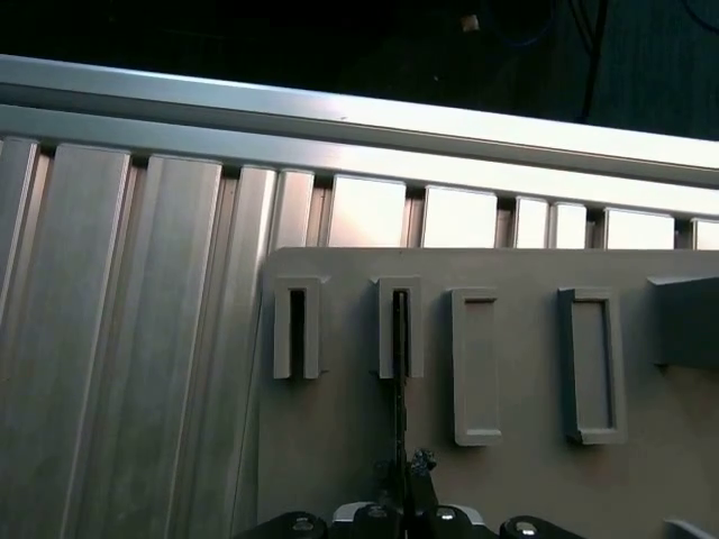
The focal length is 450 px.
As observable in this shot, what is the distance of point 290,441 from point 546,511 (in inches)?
4.00

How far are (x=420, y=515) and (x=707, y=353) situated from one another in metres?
0.120

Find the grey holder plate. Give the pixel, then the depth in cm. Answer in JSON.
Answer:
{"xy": [325, 449], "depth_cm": 17.3}

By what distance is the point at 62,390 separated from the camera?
174 mm

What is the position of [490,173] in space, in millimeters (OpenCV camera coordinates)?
(57, -44, 192)

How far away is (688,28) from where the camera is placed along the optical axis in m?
1.099

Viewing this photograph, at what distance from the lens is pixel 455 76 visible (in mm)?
1042

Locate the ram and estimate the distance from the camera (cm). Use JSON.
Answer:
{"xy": [297, 331], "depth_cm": 16.9}

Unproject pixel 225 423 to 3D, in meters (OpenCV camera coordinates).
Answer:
(-0.053, 0.059, 0.176)

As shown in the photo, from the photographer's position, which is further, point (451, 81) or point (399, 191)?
point (451, 81)

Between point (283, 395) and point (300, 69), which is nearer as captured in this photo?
point (283, 395)

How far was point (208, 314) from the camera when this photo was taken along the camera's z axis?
0.590 feet

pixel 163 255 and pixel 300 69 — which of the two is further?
pixel 300 69

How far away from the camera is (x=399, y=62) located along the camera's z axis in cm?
103.9

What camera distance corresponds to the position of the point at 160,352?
177mm

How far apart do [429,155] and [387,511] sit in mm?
138

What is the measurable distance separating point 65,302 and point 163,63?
103.1cm

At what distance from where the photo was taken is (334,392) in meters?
0.175

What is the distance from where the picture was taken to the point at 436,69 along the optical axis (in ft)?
3.418
